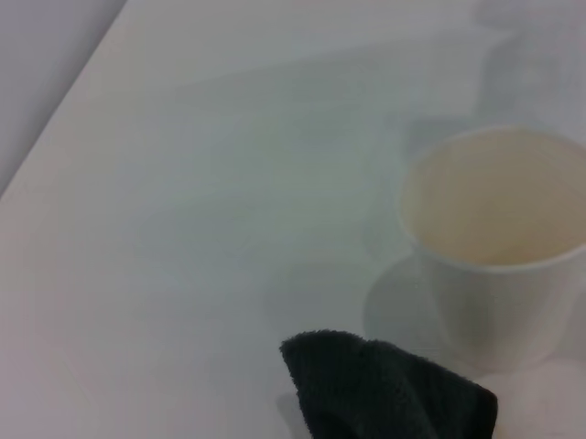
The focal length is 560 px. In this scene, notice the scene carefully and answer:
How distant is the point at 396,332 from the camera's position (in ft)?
0.868

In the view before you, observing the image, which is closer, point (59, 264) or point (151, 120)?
point (59, 264)

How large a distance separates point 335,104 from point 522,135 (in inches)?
8.04

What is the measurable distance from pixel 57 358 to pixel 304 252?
0.479 feet

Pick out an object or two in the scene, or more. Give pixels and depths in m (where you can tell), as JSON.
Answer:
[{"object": "cup", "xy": [499, 237], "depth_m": 0.253}, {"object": "rag", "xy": [384, 388]}]

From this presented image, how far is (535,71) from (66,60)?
42.6 centimetres

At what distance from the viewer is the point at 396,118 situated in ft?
1.238

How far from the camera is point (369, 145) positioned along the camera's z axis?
14.38 inches

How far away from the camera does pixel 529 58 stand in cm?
38.7

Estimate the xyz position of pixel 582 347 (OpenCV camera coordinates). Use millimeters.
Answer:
(125, 53, 238)

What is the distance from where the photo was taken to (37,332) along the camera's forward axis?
1.058 feet

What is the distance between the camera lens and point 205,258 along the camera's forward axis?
13.02 inches

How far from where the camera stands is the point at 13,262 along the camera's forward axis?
37.3 cm

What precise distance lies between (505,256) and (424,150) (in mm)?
108

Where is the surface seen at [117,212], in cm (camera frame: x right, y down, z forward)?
(-11.5, -0.6, 38.2)

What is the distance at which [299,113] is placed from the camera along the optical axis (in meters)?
0.410

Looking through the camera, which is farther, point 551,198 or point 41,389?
point 41,389
